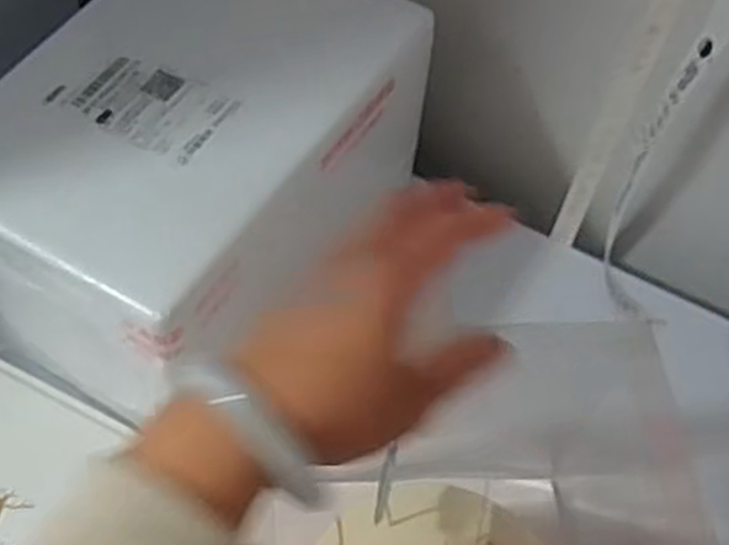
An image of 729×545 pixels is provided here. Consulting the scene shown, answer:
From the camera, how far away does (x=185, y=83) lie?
0.621 meters

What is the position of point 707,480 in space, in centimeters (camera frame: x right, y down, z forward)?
(22.2, 13.9, 64.5)

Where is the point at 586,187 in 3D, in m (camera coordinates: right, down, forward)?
(0.163, -0.064, 0.725)

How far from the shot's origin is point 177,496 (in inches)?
11.87

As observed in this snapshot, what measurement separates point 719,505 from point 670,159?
266 millimetres

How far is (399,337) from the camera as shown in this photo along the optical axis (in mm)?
359

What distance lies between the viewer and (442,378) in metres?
0.373

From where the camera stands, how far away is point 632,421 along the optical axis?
0.652 meters

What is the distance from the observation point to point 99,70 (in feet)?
2.052

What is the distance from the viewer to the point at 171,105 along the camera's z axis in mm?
609

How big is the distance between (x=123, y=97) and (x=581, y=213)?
37.0 cm

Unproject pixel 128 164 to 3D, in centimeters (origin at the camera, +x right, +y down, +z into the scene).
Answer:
(-15.7, -7.1, 58.0)

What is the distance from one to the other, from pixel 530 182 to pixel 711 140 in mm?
148

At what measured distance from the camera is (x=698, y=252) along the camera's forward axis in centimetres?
79.6

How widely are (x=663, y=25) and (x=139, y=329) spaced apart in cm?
36.7

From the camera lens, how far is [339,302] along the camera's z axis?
0.357 meters
